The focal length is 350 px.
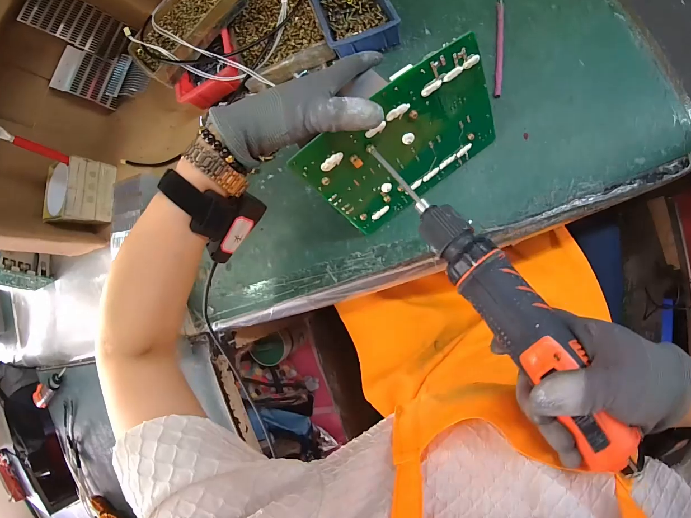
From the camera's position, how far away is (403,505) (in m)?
0.18

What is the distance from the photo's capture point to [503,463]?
0.649ft

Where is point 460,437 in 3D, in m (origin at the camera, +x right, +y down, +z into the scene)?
(0.085, 0.136, 0.224)

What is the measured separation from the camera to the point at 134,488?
6.30 inches

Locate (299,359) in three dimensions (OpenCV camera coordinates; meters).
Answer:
(-0.117, 0.255, 0.840)

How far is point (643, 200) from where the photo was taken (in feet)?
2.88

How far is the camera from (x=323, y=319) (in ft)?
2.83

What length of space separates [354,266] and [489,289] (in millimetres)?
217

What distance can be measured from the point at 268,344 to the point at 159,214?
1.619 ft

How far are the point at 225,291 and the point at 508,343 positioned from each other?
1.201 feet

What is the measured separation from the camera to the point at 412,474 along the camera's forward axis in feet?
0.67

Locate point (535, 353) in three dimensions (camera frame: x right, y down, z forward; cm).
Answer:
(11.1, 5.7, 17.5)

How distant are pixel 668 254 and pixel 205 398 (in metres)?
1.42

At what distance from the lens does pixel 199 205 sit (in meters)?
0.25

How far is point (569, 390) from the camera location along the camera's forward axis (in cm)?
14.3

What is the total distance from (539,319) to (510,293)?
0.03 m

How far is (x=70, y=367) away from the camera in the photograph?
1.869 feet

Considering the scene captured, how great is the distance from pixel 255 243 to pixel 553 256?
1.473 feet
